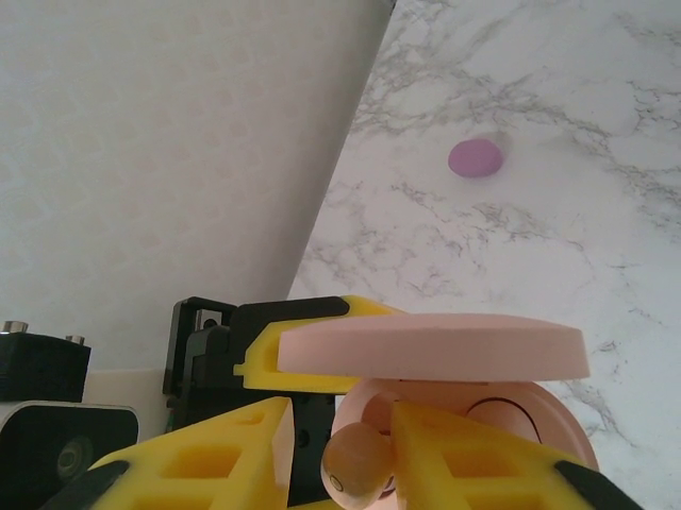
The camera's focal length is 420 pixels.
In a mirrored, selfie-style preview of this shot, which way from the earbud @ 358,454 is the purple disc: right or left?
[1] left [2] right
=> 1
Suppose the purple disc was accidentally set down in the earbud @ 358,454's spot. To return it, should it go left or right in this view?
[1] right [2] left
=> 1
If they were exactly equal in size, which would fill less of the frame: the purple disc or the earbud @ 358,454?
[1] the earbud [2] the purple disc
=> 2
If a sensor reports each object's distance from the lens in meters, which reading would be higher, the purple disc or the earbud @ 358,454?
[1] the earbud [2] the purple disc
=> 2
